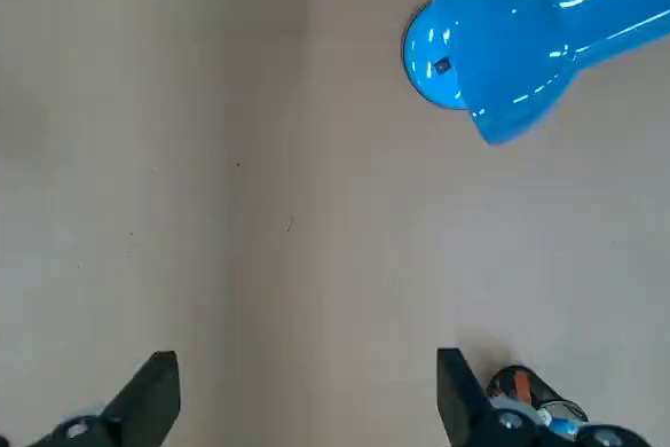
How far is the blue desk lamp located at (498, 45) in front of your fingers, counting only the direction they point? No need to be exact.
11 centimetres

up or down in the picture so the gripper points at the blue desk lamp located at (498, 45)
up

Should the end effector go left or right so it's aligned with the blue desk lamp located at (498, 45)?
right

